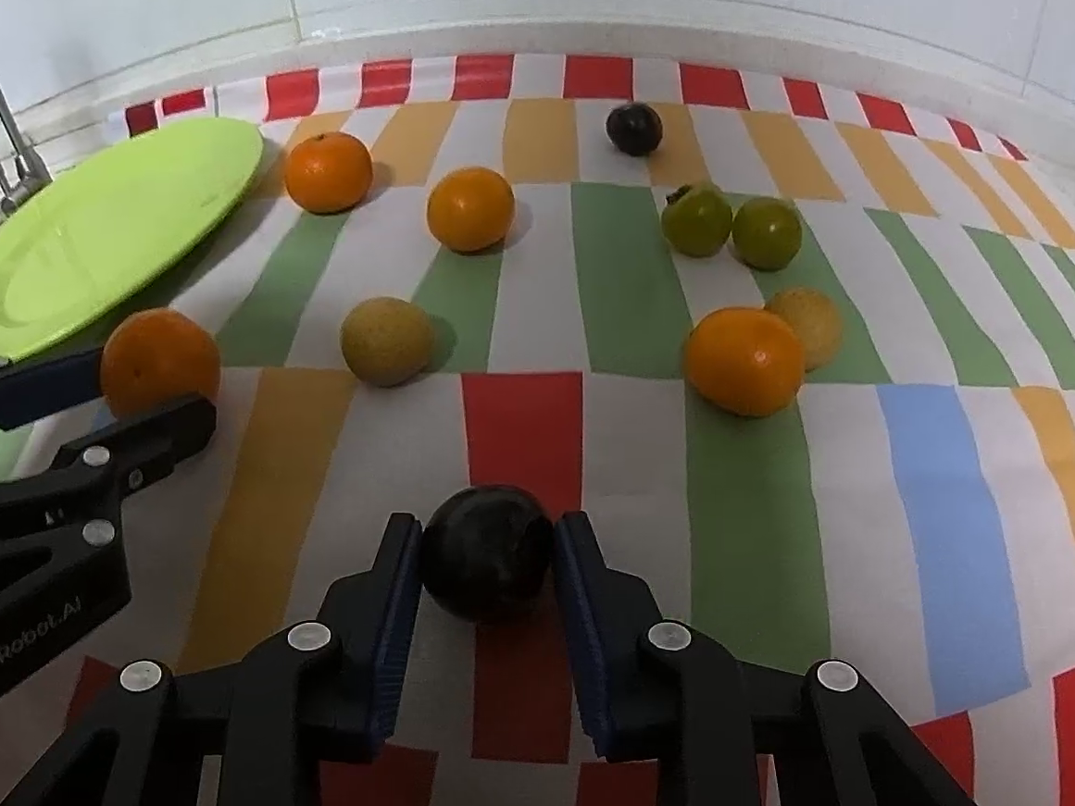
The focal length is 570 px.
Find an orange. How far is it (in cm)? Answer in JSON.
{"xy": [743, 354], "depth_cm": 14.4}
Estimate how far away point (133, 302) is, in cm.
22.0
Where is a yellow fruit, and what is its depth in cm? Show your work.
Location: (388, 338)
Endpoints: (340, 341), (434, 341)
Apparent size = 434 − 340 = 94 px
Real size ≈ 2.9 cm
Distance = focal length × real size / apparent size = 570 × 2.9 / 94 = 17.6 cm
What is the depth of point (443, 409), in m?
0.17
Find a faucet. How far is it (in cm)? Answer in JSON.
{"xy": [33, 175], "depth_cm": 31.7}
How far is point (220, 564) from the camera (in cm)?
13.9
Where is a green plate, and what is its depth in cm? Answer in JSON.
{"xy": [126, 213], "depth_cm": 27.4}
